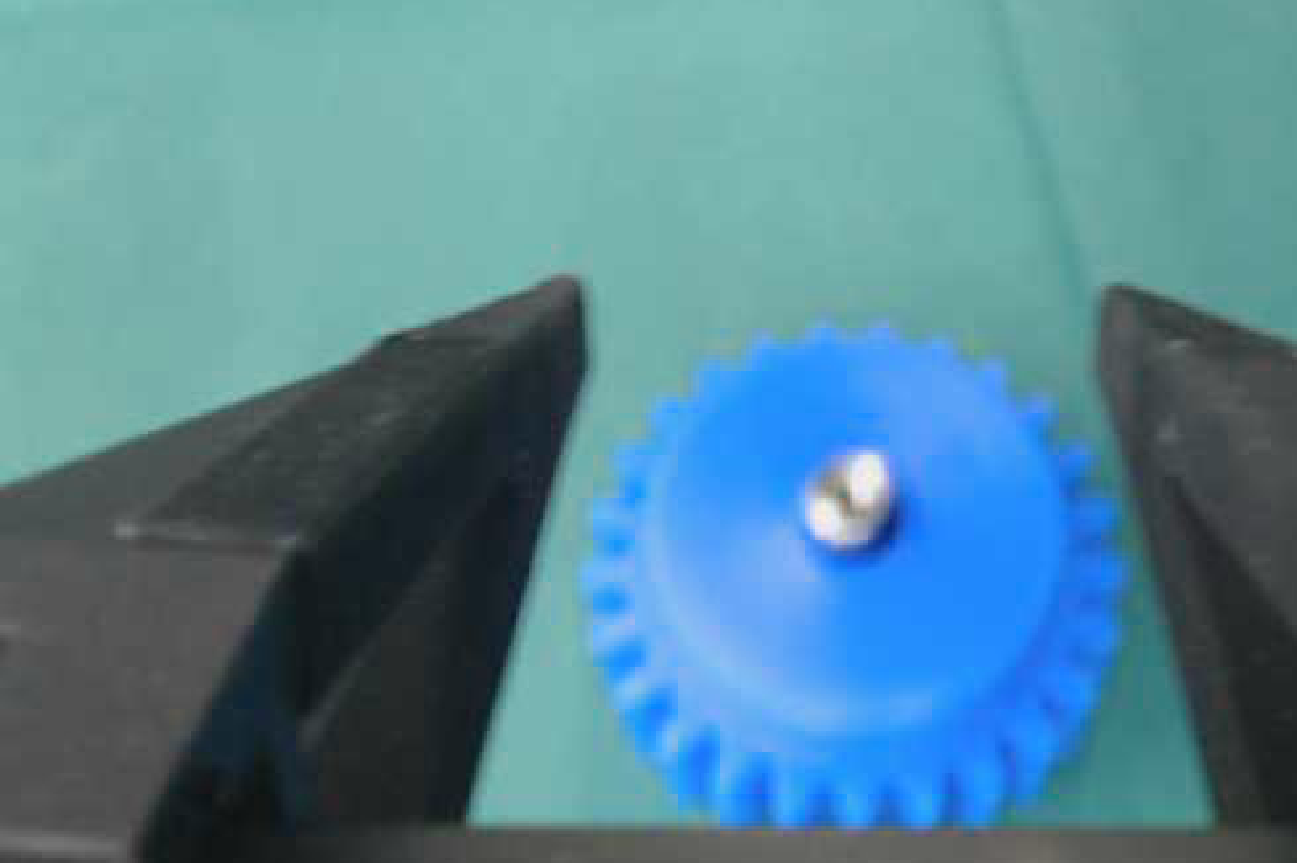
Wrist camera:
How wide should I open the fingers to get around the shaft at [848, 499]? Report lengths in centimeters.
Around 1.2 cm
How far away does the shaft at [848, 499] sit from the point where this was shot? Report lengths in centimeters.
Around 23.8 cm
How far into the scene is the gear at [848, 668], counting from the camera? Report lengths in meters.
Around 0.230 m
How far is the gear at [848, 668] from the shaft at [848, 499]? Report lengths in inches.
Around 0.9 in
